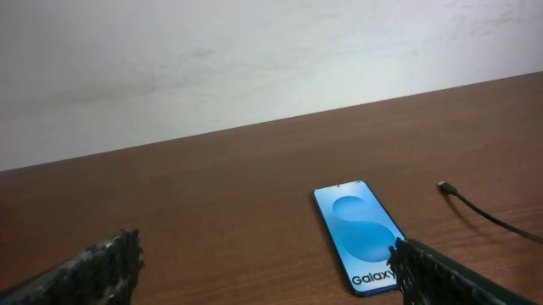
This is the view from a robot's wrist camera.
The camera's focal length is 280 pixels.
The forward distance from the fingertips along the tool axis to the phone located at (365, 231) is seventeen centimetres.
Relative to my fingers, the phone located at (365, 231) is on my right.
